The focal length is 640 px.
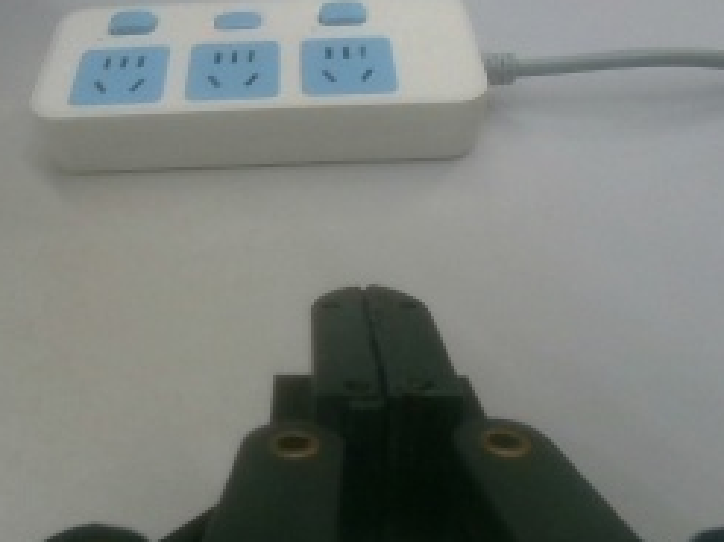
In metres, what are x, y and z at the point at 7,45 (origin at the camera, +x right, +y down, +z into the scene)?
(-0.166, -0.106, 0.288)

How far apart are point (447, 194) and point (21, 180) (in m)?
0.164

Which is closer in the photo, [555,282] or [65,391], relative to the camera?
[65,391]

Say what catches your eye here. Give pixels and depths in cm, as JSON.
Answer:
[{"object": "power strip", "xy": [259, 74], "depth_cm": 23.5}]

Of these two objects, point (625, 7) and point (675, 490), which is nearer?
point (675, 490)

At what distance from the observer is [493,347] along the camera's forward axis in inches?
8.12

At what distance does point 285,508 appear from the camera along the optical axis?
6.0 cm

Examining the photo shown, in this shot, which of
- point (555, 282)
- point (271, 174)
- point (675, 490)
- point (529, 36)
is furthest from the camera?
point (529, 36)

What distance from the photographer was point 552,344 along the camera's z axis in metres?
0.208

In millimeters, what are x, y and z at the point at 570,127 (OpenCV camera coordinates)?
(84, -58, 268)

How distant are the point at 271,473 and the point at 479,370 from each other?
0.144 meters

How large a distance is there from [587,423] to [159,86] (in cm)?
18.3

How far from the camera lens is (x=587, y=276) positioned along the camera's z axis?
0.224 m

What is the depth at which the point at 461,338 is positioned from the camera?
0.208 meters

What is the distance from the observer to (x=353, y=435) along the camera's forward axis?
7.8cm

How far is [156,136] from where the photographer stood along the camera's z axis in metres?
0.229

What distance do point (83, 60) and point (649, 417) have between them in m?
0.233

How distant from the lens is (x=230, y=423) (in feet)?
0.611
